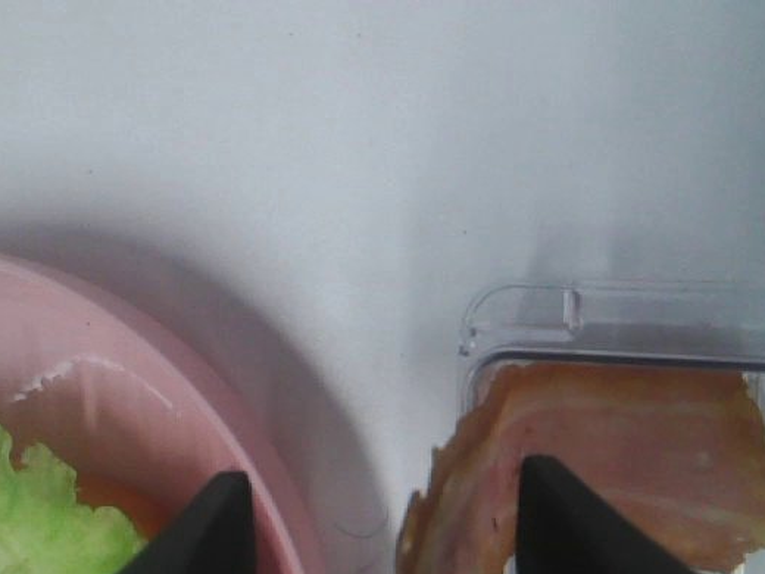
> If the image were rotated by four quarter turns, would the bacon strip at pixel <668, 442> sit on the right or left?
right
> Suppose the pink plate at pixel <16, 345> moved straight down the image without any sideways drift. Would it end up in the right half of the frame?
no
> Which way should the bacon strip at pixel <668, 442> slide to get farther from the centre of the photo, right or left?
right
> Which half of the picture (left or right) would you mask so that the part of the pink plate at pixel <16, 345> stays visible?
right
